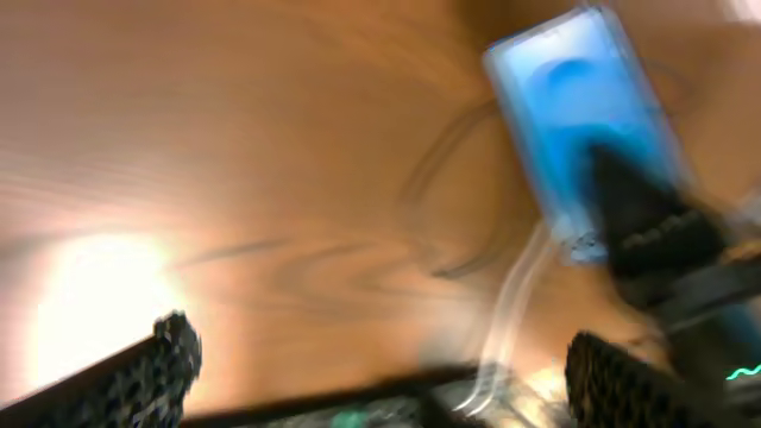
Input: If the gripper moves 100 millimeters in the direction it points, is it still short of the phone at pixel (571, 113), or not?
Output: Yes.
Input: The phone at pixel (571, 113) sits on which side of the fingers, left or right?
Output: Relative to the gripper, the phone at pixel (571, 113) is on the right.
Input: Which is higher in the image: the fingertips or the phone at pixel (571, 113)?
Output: In the image, the phone at pixel (571, 113) appears higher than the fingertips.
